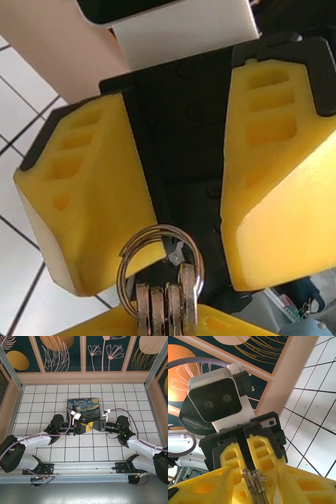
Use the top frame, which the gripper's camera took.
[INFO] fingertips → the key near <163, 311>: 1.1 in.
